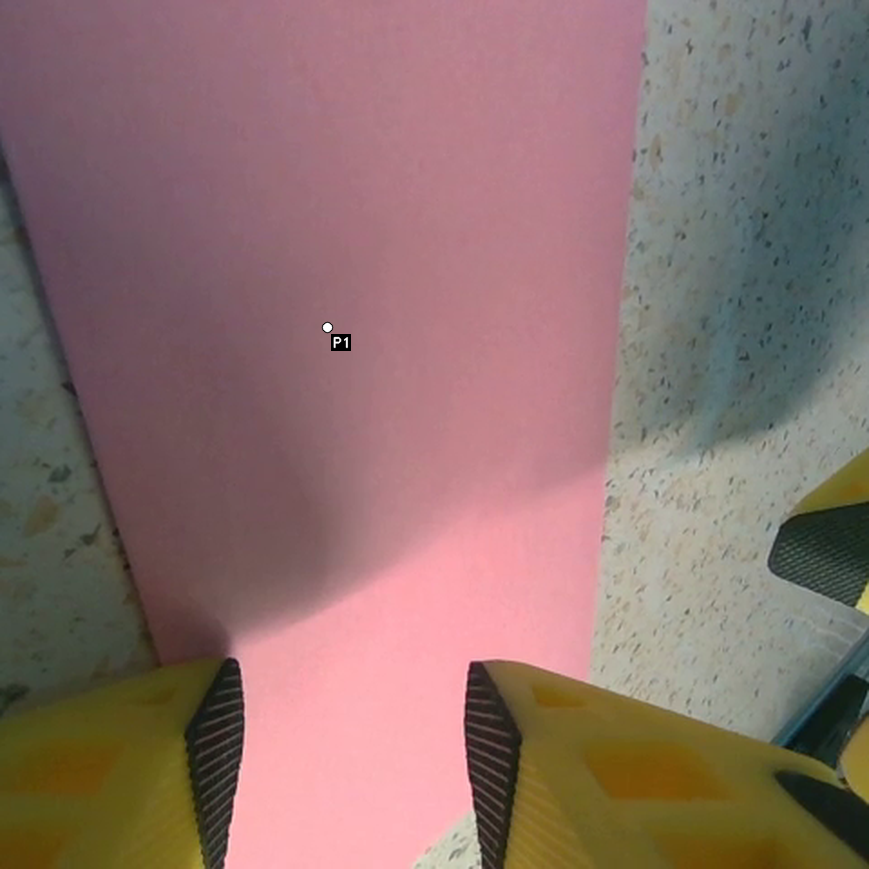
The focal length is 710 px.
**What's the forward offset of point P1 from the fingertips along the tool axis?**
1.6 cm

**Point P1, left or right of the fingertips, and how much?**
left: 0.4 cm

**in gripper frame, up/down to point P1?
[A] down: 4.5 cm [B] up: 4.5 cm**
B

